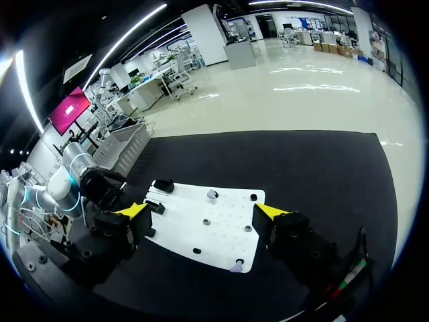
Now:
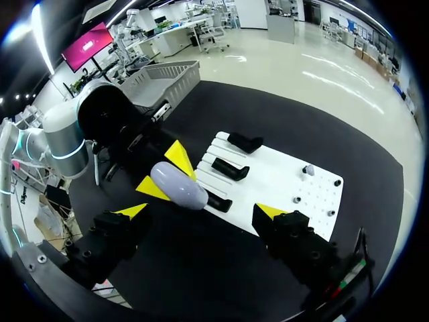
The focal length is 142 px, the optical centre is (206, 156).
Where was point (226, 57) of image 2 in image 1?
[195, 100]
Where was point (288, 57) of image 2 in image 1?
[252, 81]
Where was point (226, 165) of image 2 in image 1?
[153, 204]
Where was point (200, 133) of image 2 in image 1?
[145, 183]
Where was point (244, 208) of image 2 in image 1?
[167, 233]
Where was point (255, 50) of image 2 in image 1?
[220, 85]
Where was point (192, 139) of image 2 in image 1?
[140, 189]
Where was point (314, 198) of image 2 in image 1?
[226, 217]
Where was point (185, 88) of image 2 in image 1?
[137, 148]
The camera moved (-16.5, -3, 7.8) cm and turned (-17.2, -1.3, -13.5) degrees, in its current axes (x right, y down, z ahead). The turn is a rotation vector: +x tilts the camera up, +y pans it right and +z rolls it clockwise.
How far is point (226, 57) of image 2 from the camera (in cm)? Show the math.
In image 1: (195, 100)
Lens distortion: too large to triangulate
Estimated depth: about 213.0 cm
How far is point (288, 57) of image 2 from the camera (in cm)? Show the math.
In image 1: (252, 81)
Lens distortion: too large to triangulate
Estimated depth: about 178.6 cm
